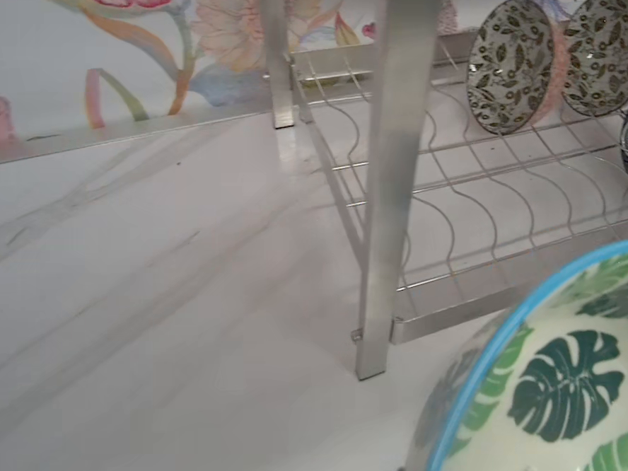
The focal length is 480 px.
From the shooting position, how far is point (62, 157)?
1.609 ft

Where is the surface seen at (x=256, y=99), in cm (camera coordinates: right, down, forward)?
(-5.9, -14.5, 56.8)

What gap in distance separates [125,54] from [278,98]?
14.7 cm

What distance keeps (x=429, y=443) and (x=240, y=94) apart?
51.8 cm

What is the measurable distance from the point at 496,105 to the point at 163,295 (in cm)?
35.7

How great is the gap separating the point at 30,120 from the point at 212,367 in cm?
31.3

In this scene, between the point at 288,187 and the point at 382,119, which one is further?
the point at 288,187

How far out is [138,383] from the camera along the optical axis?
1.186 feet

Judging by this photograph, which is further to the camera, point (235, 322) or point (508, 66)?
point (508, 66)

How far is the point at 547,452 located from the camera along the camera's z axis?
0.443ft

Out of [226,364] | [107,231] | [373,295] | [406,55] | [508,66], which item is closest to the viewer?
[406,55]

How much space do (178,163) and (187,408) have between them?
0.22m

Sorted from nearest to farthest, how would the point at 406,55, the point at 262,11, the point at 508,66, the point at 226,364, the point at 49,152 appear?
the point at 406,55 → the point at 226,364 → the point at 262,11 → the point at 508,66 → the point at 49,152

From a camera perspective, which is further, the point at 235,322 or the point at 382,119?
the point at 235,322

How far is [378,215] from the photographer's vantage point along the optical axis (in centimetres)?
21.8

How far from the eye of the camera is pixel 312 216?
0.44 m

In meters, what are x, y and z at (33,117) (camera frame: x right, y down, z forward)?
(-0.255, -0.104, 0.521)

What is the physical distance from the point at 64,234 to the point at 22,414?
0.453ft

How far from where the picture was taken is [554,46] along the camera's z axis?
0.37m

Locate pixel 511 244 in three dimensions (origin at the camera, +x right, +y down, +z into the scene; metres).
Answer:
(0.181, 0.007, 0.409)

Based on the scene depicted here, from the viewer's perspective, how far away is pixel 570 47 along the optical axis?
484 mm

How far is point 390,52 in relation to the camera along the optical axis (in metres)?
0.16

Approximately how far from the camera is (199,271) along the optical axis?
1.352 feet
